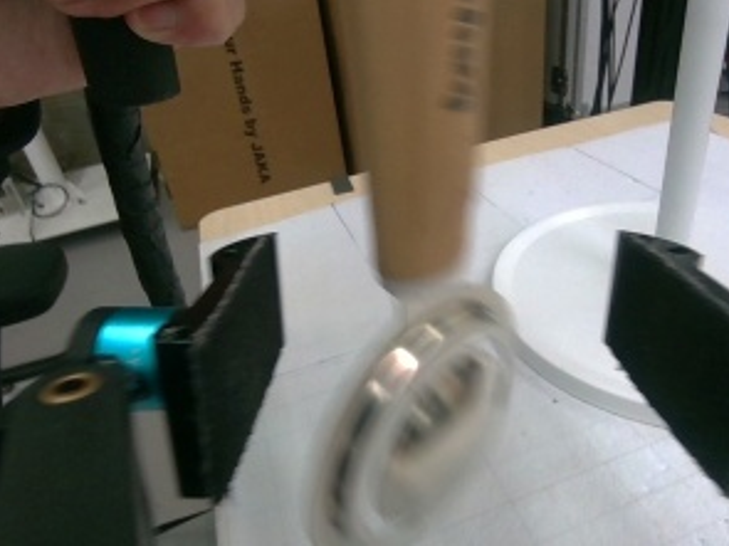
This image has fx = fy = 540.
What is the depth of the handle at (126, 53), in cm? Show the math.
Real span ≈ 2.5 cm
Endpoints: (126, 23), (126, 105)
Span in the image = 105 - 23 = 82 px
Depth = focal length × real span / span in the image = 540 × 2.5 / 82 = 16.5 cm
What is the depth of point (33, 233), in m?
1.957
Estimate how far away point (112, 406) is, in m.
0.061
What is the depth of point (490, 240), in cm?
41.6
